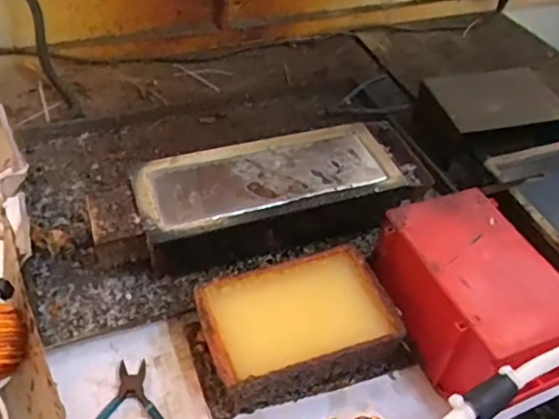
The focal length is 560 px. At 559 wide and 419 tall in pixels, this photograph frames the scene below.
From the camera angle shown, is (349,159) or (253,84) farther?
(253,84)

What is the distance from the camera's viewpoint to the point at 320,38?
3.944ft

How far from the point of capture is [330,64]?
1.207 meters

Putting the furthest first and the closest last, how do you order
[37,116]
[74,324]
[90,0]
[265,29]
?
[265,29], [90,0], [37,116], [74,324]

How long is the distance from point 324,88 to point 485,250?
0.512 metres

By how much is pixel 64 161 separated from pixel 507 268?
0.626m

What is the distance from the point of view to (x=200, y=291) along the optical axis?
61.0cm

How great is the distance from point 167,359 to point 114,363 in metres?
0.058

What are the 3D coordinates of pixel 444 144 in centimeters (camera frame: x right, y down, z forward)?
(27.5, -10.8, 92.7)

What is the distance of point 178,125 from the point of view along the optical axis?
0.922 m

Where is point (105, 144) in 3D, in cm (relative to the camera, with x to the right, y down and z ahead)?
(-27.2, -10.3, 87.0)

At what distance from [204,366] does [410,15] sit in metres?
1.157

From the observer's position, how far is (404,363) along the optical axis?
628 mm

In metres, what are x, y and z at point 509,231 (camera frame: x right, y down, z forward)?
(0.264, 0.025, 0.644)

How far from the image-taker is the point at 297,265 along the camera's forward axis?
2.140ft

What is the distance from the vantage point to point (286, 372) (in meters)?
0.556

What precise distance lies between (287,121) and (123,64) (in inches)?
13.98

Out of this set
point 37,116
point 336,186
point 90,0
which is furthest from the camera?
point 90,0

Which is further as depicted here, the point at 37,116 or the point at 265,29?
the point at 265,29

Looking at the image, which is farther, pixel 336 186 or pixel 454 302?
pixel 336 186

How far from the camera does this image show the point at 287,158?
0.751 metres

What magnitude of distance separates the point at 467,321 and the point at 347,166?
27.8cm

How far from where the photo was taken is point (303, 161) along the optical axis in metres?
0.748
